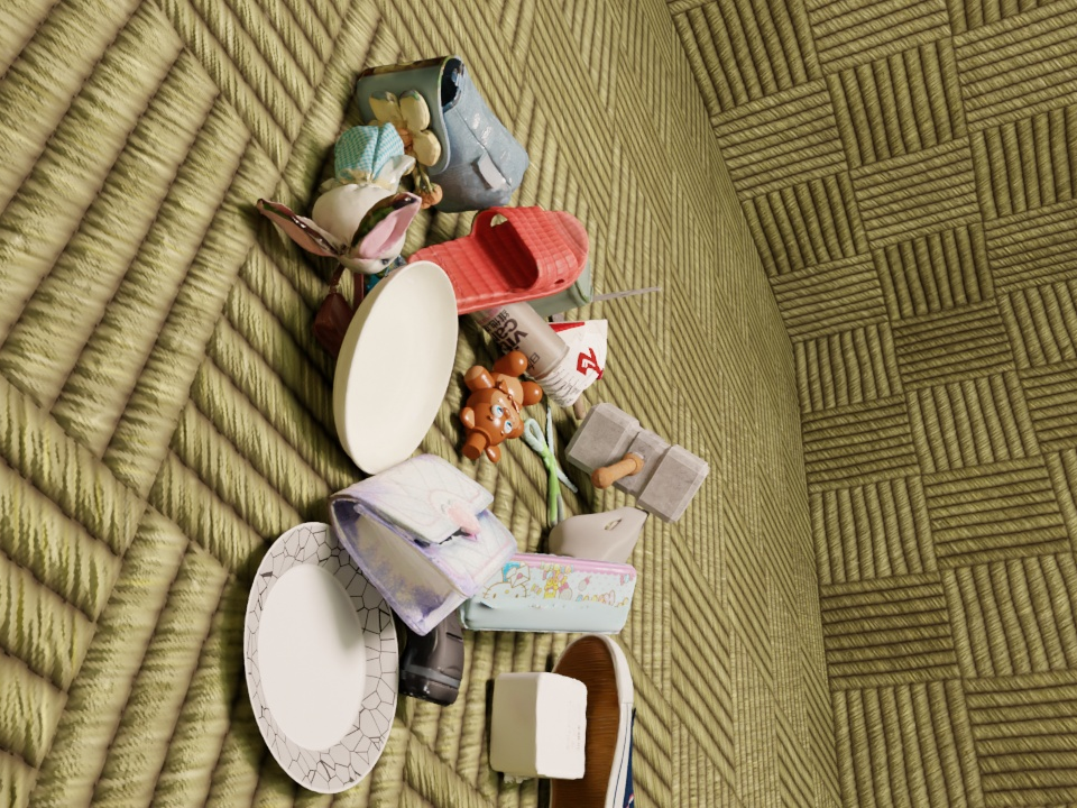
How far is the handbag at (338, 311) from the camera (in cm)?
88.2
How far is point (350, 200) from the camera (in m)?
0.825
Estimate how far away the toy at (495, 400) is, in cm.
107.1
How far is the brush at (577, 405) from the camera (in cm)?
138.6
